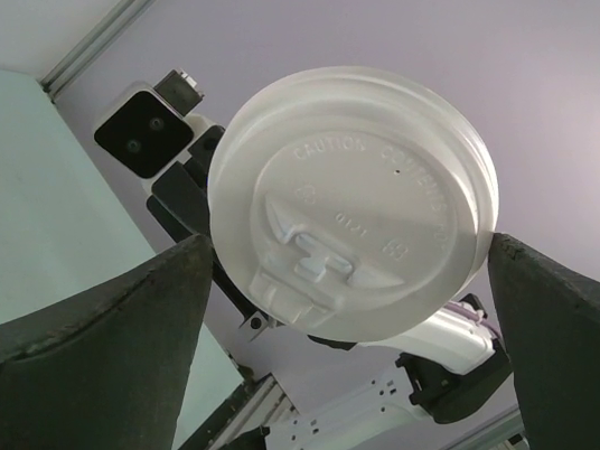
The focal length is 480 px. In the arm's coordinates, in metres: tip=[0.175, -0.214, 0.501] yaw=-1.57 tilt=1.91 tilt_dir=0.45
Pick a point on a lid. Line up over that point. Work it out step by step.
Lid: pixel (353, 188)
Where the gripper would land: (272, 302)
Error right in the picture ≈ -0.016 m, after correcting for the viewing angle (in raw pixels, the point is right of the landing spot)
Error up in the picture ≈ -0.012 m, after correcting for the viewing angle (in raw pixels, the point is above the landing spot)
Picture right, in the arm's axes = (cos(yaw), sin(yaw)) = (cos(-1.57), sin(-1.57)) = (0.001, -1.000)
Picture up, in the arm's axes = (-sin(yaw), cos(yaw)) = (1.000, 0.001)
Move = error right · picture right + error up · picture up = -0.016 · (0.001, -1.000) + (-0.012) · (1.000, 0.001) = (-0.012, 0.016) m
Goal = tip + move = (0.175, -0.214) + (-0.012, 0.016) = (0.163, -0.198) m
Length of the move = √((-0.012)² + 0.016²) = 0.02000 m
Lined up before the move (within 0.02 m)? 0.02000 ≥ 0.02, so no
